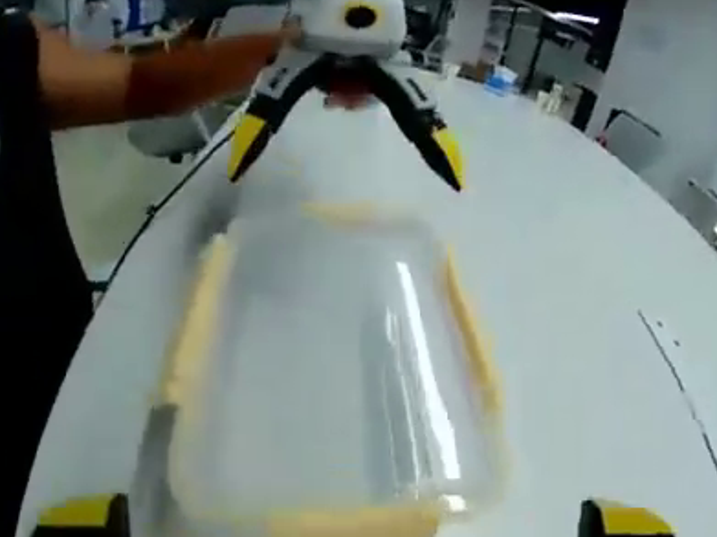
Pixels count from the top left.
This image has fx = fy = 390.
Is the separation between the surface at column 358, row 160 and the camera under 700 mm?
yes

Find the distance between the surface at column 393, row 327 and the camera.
~302 mm

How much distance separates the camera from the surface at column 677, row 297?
~440 mm

